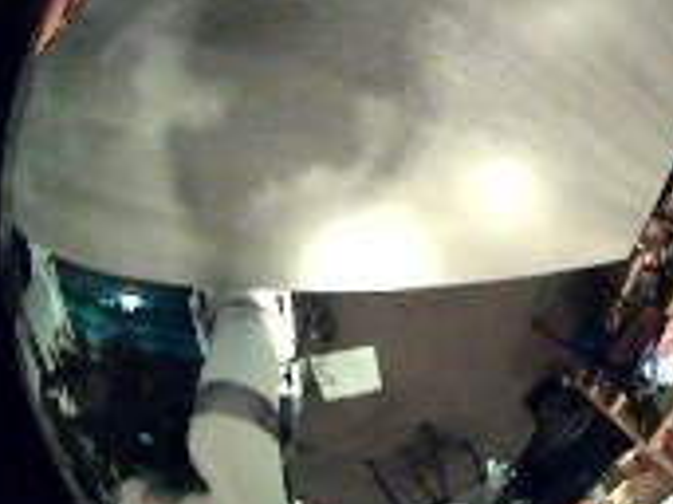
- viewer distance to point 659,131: 22.0 centimetres
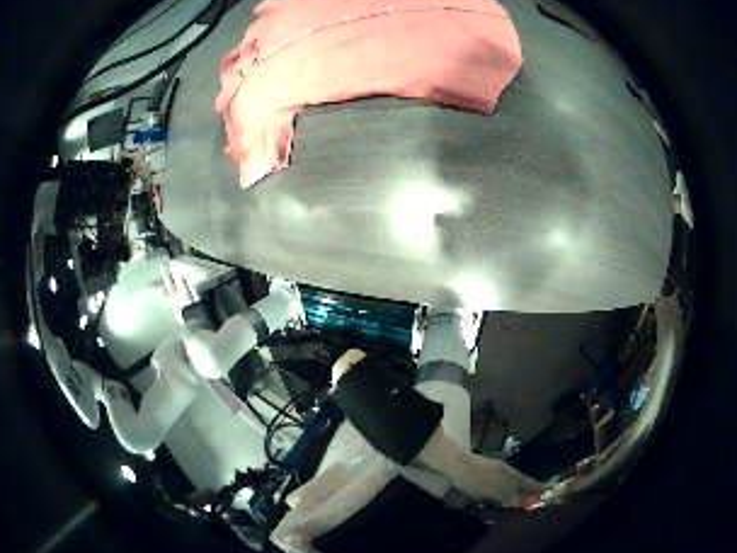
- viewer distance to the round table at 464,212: 21.3 centimetres
